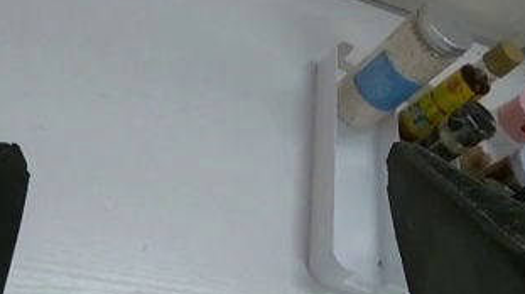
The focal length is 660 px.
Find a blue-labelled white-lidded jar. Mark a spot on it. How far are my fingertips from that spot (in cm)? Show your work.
Where the fingertips would meet: at (204, 156), depth ≈ 14.9 cm
Blue-labelled white-lidded jar: at (431, 39), depth ≈ 58.5 cm
Forward = object depth − fingertip depth = 58.5 − 14.9 = 43.6 cm
Right of the fingertips ≈ 18.4 cm
Down from the fingertips ≈ -5.6 cm
Total distance = √(forward² + right² + down²) = √(43.6² + 18.4² + (-5.6)²) = 47.7 cm
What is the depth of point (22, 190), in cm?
14.8
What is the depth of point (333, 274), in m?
0.547
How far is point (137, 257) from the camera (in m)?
0.489
